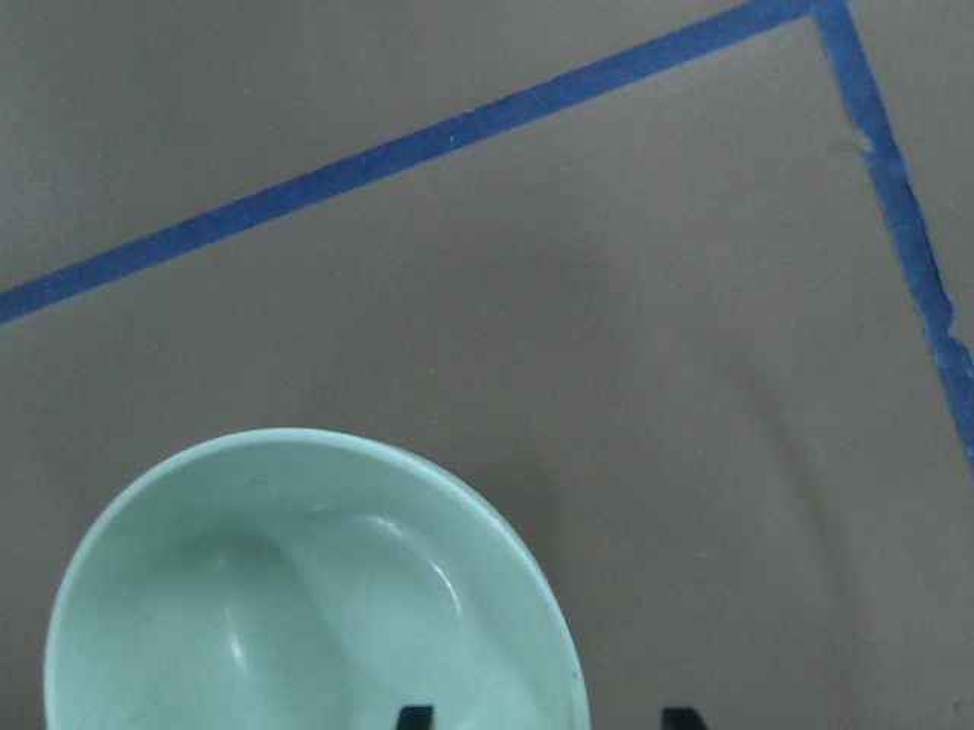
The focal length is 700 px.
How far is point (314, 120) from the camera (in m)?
0.222
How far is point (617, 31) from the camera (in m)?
0.208
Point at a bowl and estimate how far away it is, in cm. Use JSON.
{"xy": [285, 578], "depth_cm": 21.1}
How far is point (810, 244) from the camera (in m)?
0.201
